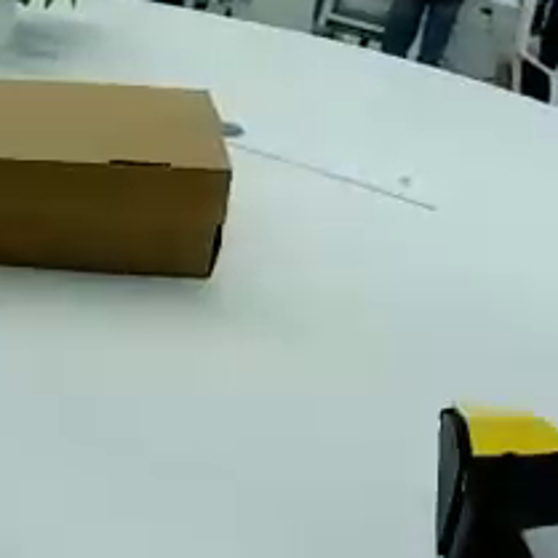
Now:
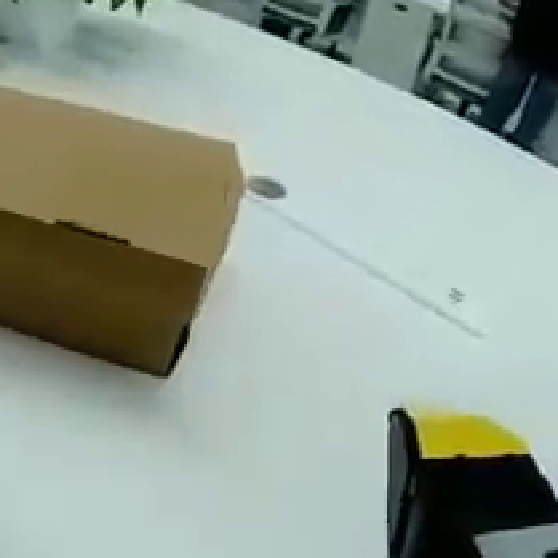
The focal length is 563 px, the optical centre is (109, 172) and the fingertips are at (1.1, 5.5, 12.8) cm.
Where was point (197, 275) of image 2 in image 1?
[225, 184]
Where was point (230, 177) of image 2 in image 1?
[212, 117]
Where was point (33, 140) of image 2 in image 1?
[55, 112]
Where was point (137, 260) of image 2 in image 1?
[175, 181]
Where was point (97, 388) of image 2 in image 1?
[147, 298]
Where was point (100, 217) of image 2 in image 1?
[137, 152]
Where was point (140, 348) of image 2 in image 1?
[180, 258]
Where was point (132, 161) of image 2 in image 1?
[139, 114]
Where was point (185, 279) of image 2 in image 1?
[214, 190]
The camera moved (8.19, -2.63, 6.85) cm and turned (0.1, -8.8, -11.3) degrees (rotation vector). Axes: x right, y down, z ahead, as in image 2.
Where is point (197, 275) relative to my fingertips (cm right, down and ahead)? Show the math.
In image 1: (225, 184)
Lens distortion: small
With the camera's turn undone = (225, 184) rotated by (-0.1, 8.8, 11.3) degrees = (313, 218)
Shift in x = 313 - 197 = 116 px
Pixels from centre = 313 - 109 = 204 px
Depth = (focal length * move right - pixels from centre * move ahead) / shift = (563 * 8.19 - 204 * 6.85) / 116 = (4610.97 - 1397.4) / 116 = 3213.57 / 116 = 27.7 cm
Right of the camera = (x - centre x) * depth / focal length = (197 - 109) * 27.7 / 563 = 4.3 cm
Down from the camera = (y - centre y) * depth / focal length = (275 - 172) * 27.7 / 563 = 5.1 cm
From the fingertips = (right, down, depth) - fingertips = (4.3, 5.1, 27.7) - (1.1, 5.5, 12.8) = (3.2, -0.4, 14.9) cm
Would closing now pinch that exact spot? no
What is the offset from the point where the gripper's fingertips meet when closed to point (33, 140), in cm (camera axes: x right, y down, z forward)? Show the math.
In image 1: (55, 112)
Lens distortion: small
With the camera's turn undone = (55, 112) rotated by (-0.1, 8.8, 11.3) degrees = (154, 112)
Shift in x = 154 - 33 = 121 px
Pixels from centre = 154 - 109 = 45 px
Depth = (focal length * move right - pixels from centre * move ahead) / shift = (563 * 8.19 - 45 * 6.85) / 121 = (4610.97 - 308.25) / 121 = 4302.72 / 121 = 35.6 cm
Right of the camera = (x - centre x) * depth / focal length = (33 - 109) * 35.6 / 563 = -4.8 cm
Down from the camera = (y - centre y) * depth / focal length = (140 - 172) * 35.6 / 563 = -2.0 cm
From the fingertips = (right, down, depth) - fingertips = (-4.8, -2.0, 35.6) - (1.1, 5.5, 12.8) = (-5.9, -7.5, 22.8) cm
Would closing now pinch that exact spot? no
